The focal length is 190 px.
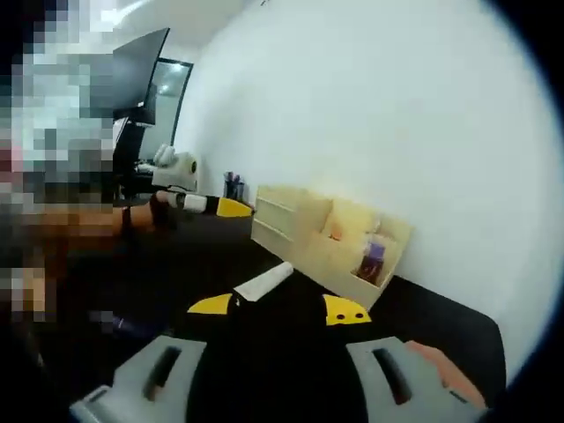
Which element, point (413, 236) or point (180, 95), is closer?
point (413, 236)

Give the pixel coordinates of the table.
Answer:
(441, 322)

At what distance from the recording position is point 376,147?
43.8cm

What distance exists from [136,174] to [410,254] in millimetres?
1603

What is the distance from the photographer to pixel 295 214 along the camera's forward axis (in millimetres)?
380

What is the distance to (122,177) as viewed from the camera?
0.918 metres

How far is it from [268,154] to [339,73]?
0.438m

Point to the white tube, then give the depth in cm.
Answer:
(263, 281), 29.7 cm

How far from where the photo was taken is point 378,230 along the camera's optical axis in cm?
40.7

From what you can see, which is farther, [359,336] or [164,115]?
[164,115]

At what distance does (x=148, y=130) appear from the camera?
1.925 meters

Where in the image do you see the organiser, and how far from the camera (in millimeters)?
[304, 233], 413 millimeters

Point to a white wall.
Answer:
(396, 115)

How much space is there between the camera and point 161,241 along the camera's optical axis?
14.47 inches

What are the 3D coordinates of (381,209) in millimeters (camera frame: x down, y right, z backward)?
(-4, 266, -442)

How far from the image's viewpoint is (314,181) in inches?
23.60

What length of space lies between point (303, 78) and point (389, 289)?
29.71 inches

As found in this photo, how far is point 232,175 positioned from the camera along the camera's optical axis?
2.668ft

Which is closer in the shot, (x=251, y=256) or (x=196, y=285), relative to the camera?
(x=196, y=285)

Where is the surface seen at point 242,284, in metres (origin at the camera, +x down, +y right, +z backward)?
(0.127, -0.064, -0.300)

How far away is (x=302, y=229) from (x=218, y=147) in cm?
94.7

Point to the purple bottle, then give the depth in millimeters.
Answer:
(371, 258), 291 millimeters
